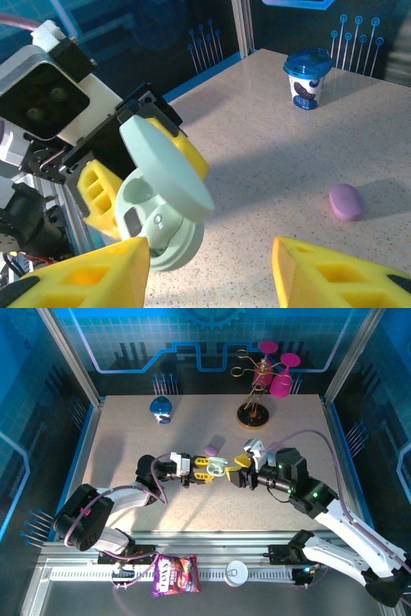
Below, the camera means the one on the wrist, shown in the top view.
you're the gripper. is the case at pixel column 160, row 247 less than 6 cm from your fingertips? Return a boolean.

true

